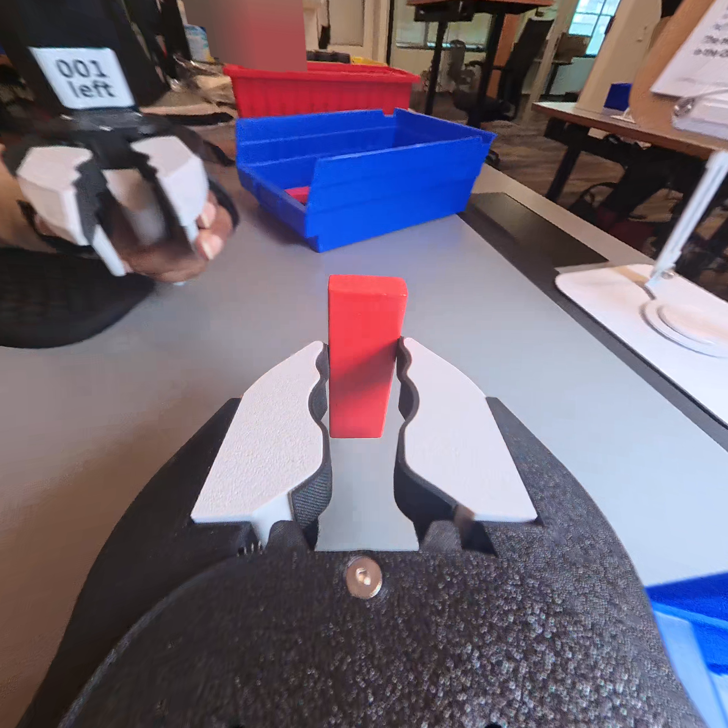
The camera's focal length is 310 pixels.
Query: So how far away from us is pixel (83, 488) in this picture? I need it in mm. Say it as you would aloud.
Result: One hundred seventy-six millimetres
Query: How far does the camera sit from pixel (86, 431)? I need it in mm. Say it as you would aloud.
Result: Two hundred one millimetres
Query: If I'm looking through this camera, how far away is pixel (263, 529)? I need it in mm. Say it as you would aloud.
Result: Sixty-three millimetres
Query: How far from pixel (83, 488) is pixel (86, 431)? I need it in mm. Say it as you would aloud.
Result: Forty-two millimetres
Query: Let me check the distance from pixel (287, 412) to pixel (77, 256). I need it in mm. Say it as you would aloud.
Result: Three hundred sixty-five millimetres
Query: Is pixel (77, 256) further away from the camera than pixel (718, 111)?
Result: Yes
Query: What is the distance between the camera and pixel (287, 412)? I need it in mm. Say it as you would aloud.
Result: Eighty-nine millimetres
